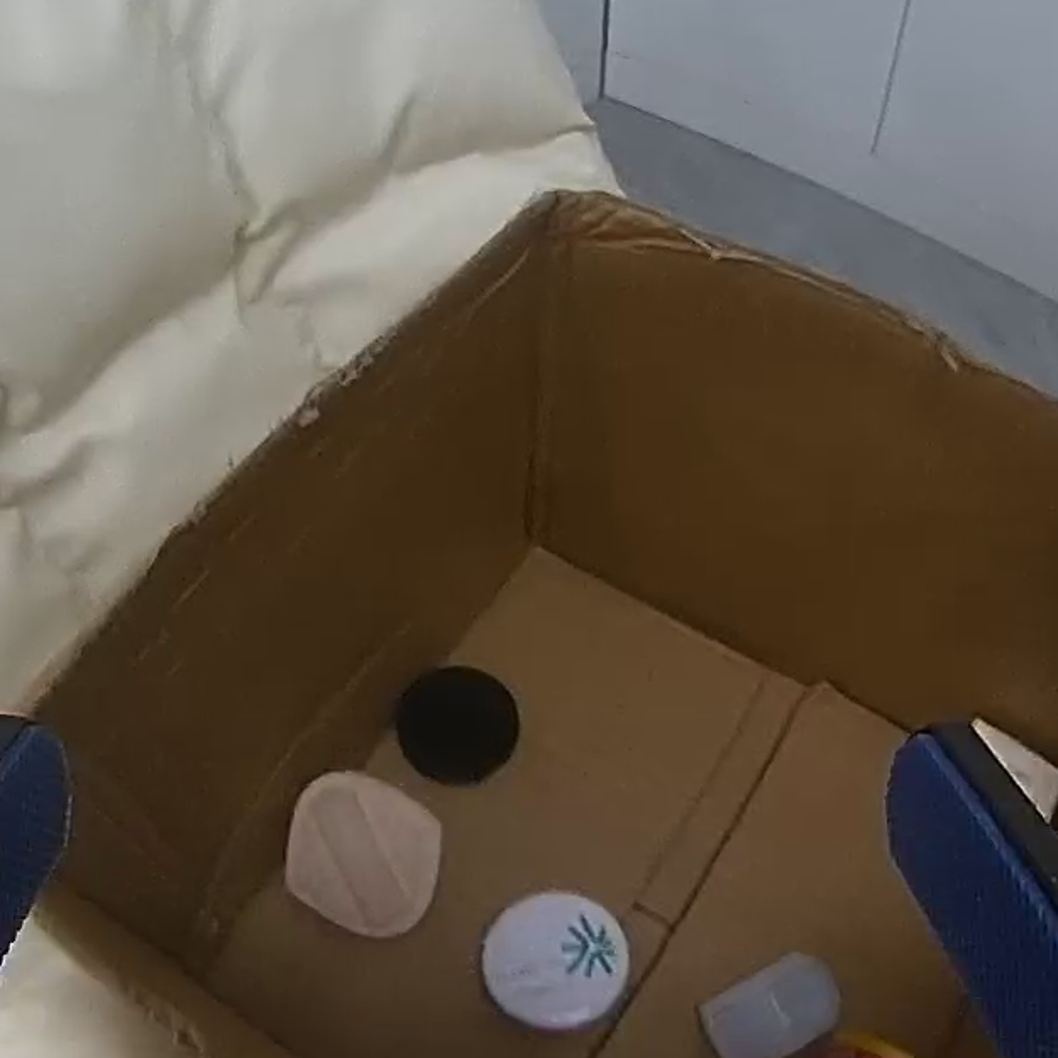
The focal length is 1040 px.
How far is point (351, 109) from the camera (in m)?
0.43
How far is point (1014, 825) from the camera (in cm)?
8.5
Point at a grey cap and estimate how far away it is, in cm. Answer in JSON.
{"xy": [771, 1011], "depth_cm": 34.5}
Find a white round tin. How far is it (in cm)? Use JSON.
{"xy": [559, 960], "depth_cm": 36.3}
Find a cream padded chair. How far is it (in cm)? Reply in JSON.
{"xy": [9, 280], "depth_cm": 35.9}
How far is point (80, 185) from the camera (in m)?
0.37
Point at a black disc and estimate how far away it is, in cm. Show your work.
Location: (457, 723)
Endpoints: (412, 679), (500, 768)
Size in the image = √((500 − 412)² + (768 − 679)²) = 125 px
Actual size ≈ 5.5 cm
Depth = focal length × actual size / size in the image = 1040 × 5.5 / 125 = 45.8 cm
